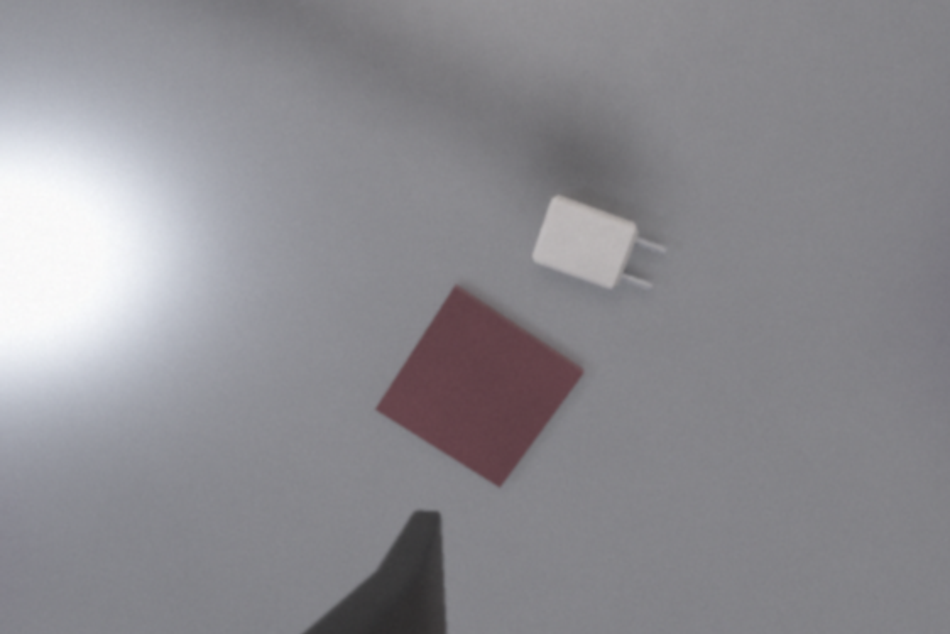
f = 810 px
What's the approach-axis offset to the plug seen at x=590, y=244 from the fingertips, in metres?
About 0.298 metres along the axis.
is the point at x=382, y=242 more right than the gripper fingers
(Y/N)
N
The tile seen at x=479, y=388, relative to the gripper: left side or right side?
Confirmed: left.
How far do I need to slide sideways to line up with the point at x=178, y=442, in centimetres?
23.6 centimetres to the left, roughly.
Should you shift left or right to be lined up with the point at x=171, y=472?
Left, I think.
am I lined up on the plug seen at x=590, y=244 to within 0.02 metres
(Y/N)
Y
